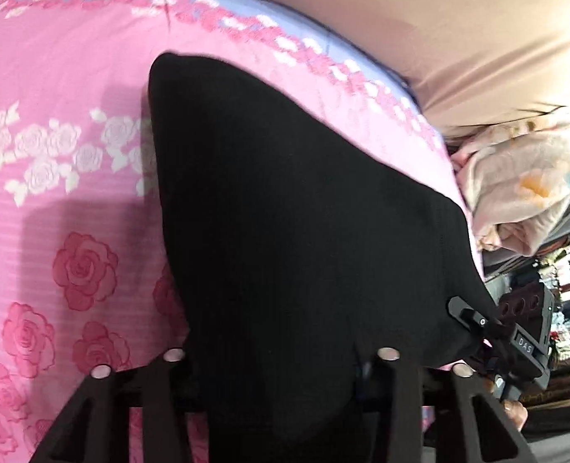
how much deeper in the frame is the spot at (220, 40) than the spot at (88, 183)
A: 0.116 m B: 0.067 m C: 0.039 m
A
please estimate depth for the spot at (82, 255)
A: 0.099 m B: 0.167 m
A
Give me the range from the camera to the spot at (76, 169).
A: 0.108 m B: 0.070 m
A
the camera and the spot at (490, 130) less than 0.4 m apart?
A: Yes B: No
B
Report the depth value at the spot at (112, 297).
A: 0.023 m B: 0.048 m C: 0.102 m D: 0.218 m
C
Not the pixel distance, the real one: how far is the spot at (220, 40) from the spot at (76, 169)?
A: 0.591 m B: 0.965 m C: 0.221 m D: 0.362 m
C
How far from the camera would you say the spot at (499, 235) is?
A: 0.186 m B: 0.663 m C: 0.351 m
B
